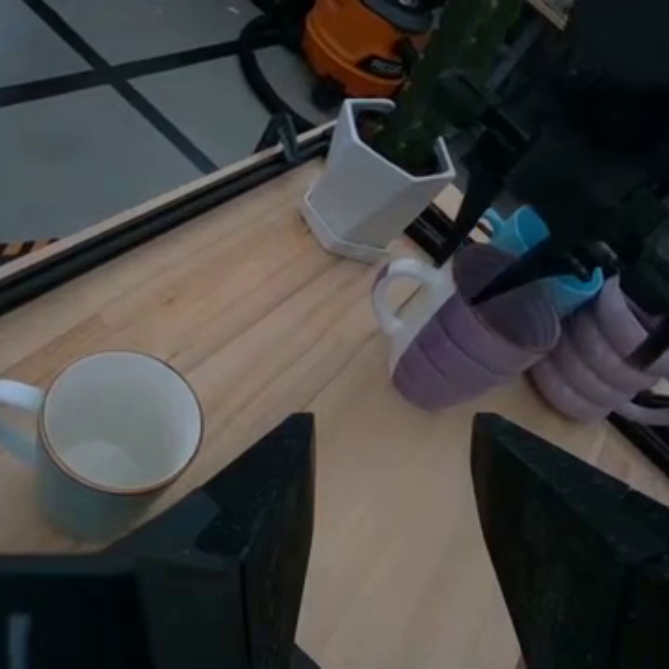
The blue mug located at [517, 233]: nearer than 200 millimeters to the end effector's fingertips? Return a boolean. False
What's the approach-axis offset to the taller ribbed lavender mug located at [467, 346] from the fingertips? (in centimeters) Looks like 25 centimeters.
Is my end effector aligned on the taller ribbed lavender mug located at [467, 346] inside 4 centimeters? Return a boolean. False
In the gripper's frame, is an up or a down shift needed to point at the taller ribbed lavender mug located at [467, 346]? You'd move down.
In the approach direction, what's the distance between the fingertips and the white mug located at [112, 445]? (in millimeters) Close to 209 millimeters.
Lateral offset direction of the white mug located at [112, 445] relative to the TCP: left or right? The answer is left.
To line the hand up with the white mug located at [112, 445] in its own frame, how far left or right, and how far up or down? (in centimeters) You'd move 15 centimeters left and 12 centimeters down.
